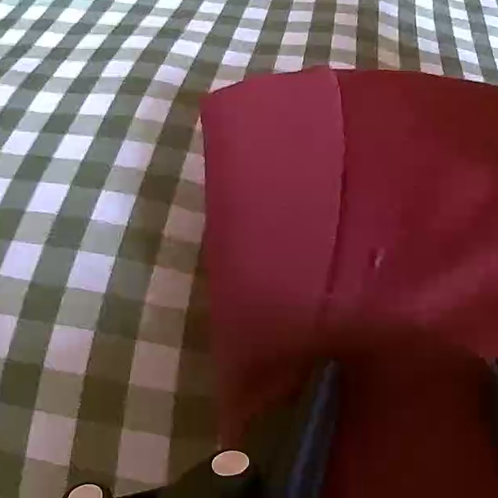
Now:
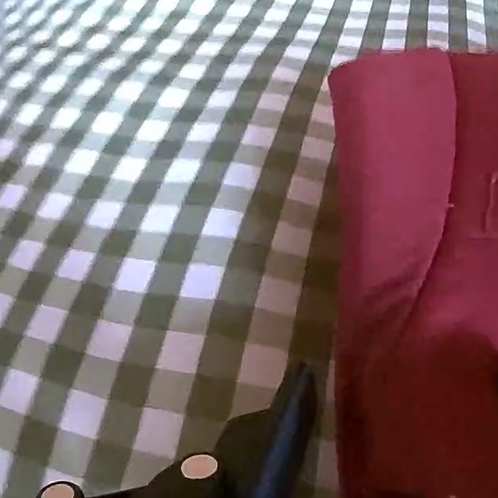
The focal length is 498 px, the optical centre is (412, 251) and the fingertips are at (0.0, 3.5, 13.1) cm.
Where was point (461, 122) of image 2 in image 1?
[349, 153]
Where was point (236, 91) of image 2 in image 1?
[114, 95]
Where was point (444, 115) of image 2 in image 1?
[329, 145]
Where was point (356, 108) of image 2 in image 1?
[224, 149]
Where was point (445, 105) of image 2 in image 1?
[330, 135]
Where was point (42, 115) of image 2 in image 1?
out of view
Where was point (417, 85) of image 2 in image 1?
[298, 114]
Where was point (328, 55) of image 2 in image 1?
[221, 50]
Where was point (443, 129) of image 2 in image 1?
[329, 162]
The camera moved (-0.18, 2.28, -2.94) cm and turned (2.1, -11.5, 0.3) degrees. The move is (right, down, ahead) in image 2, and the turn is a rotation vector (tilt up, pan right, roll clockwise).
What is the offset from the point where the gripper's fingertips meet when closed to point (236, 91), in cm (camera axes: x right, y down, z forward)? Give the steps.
In image 1: (114, 95)
Lens distortion: too large to triangulate
Depth by eye ≈ 24.8 cm
Right of the camera ≈ -9.6 cm
Down from the camera ≈ -8.6 cm
Offset = (right, down, depth) - fingertips = (-9.6, -8.6, 24.8) - (0.0, 3.5, 13.1) = (-9.6, -12.1, 11.7) cm
Between the fingers? no
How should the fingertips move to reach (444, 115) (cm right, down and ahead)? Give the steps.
In image 1: (329, 145)
Lens distortion: small
With the camera's turn undone = (329, 145) rotated by (-2.1, 11.5, -0.3) degrees = (429, 165)
Parallax in y = 165 - 115 = 50 px
Pixels from centre = 165 - 251 = -86 px
Depth = (focal length × move down - pixels from centre × move ahead) / parallax = (498 × 2.28 - (-86) × (-2.94)) / 50 = (1135.44 - 252.84) / 50 = 882.6 / 50 = 17.7 cm
Right of the camera ≈ 1.2 cm
Down from the camera ≈ -5.0 cm
Offset = (right, down, depth) - fingertips = (1.2, -5.0, 17.7) - (0.0, 3.5, 13.1) = (1.2, -8.5, 4.6) cm
Between the fingers? no
